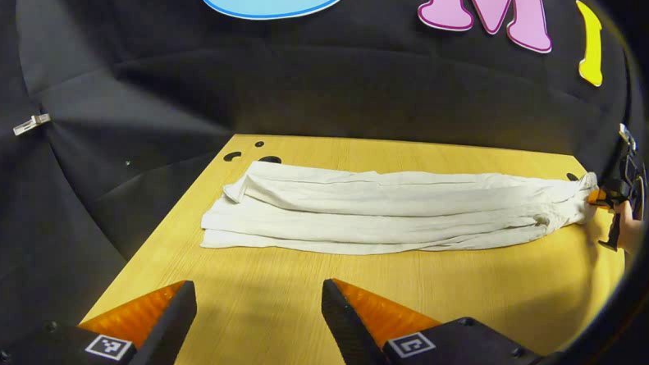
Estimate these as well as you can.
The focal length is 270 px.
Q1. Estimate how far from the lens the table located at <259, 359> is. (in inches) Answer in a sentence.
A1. It's roughly 9.3in from the lens.

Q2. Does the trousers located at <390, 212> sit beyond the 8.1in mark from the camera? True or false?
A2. true

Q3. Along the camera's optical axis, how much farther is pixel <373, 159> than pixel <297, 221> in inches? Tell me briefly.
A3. Roughly 6.5in farther from the camera.

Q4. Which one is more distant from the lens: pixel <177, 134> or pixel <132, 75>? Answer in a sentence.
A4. Pixel <177, 134> is the farther one.

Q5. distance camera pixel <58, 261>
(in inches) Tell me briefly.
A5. Roughly 16.5in.

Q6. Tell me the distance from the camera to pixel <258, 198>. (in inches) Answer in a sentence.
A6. The depth is 18.8in.

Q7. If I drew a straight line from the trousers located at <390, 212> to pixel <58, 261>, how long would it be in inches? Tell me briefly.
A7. About 34.0in.

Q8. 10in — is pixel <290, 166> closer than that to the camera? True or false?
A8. false

